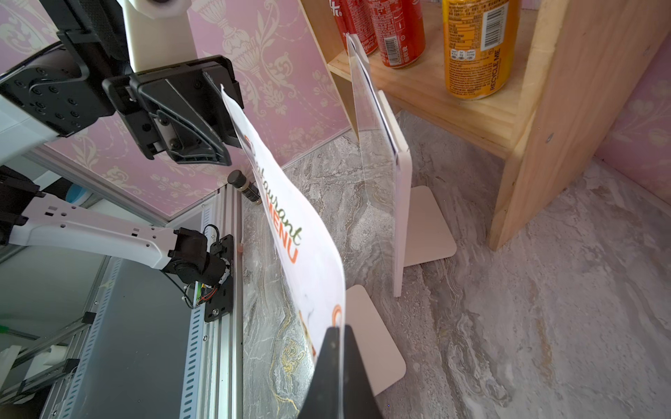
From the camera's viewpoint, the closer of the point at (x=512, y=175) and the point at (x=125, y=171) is the point at (x=512, y=175).
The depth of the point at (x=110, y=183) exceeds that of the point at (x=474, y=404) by 38.5 cm.
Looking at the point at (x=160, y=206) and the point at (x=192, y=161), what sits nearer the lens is the point at (x=192, y=161).
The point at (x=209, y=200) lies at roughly 78.4 cm from the camera.
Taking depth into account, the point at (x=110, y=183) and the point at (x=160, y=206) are 13.9 cm apart.
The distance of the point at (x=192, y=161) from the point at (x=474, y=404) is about 42.5 cm.
